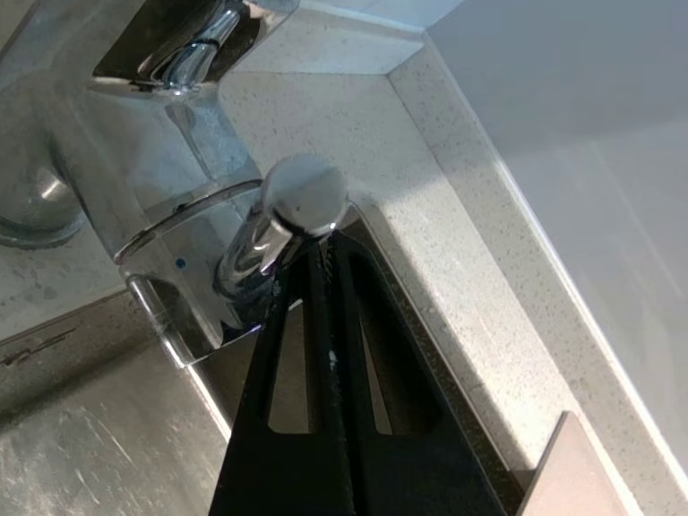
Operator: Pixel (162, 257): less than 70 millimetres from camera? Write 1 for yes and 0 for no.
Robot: 0
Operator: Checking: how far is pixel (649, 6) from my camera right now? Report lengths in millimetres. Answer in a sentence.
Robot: In this image, the depth of pixel (649, 6) is roughly 475 millimetres.
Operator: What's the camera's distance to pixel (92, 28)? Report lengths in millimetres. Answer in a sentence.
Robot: The distance between the camera and pixel (92, 28) comes out to 138 millimetres.
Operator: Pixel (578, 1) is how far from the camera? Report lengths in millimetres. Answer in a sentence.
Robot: By my estimate, pixel (578, 1) is 489 millimetres from the camera.
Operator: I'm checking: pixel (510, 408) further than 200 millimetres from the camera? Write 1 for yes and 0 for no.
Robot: 1
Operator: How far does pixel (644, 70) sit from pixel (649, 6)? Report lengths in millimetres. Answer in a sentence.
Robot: The vector from pixel (649, 6) to pixel (644, 70) has a length of 45 millimetres.
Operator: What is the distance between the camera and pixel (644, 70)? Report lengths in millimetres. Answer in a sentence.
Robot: The camera sees pixel (644, 70) at a depth of 485 millimetres.
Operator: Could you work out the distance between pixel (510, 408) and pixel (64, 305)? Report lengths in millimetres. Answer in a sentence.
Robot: The real-world distance between pixel (510, 408) and pixel (64, 305) is approximately 325 millimetres.
